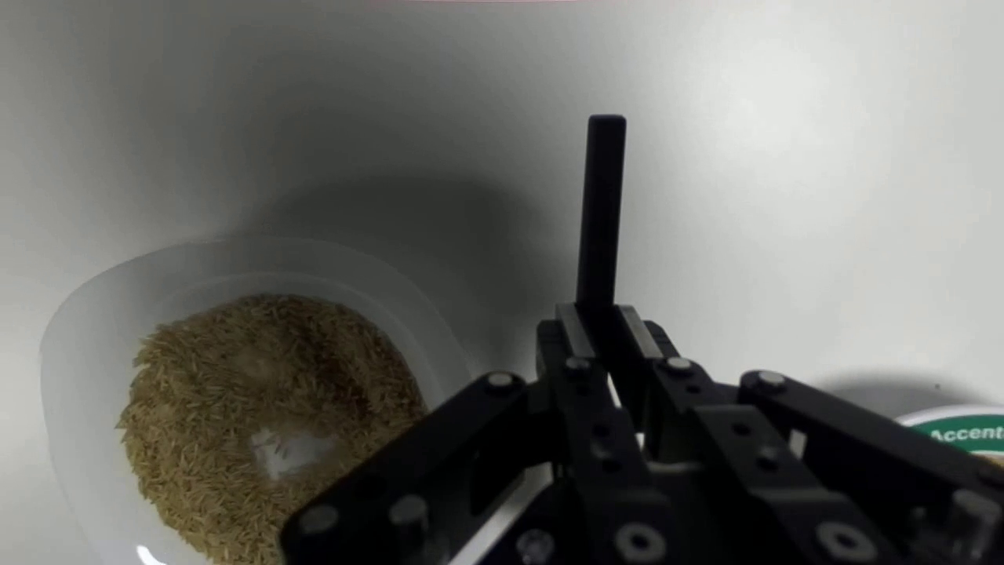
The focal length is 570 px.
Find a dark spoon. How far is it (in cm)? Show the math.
Location: (603, 205)
Edge pixels: (594, 307), (607, 115)
Apparent span = sqrt((607 - 594)^2 + (307 - 115)^2) = 192 px
Real span ≈ 5.3 cm
Distance from the camera = focal length * real span / apparent span = 570 * 5.3 / 192 = 15.7 cm
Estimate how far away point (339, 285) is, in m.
0.272
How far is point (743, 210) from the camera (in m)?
0.265
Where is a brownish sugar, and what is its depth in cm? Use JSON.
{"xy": [205, 409], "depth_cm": 29.3}
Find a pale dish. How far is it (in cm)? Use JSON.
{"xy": [87, 392], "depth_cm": 28.6}
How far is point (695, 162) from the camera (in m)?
0.261
